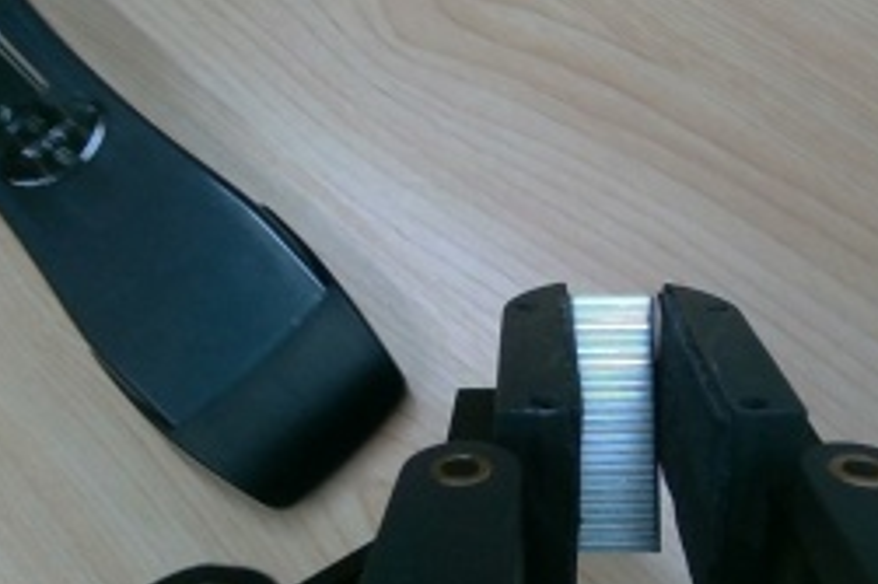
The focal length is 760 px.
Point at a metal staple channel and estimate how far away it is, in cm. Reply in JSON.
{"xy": [613, 316], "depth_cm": 10.7}
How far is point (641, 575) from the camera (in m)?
0.157
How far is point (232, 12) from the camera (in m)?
0.224
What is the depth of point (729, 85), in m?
0.206
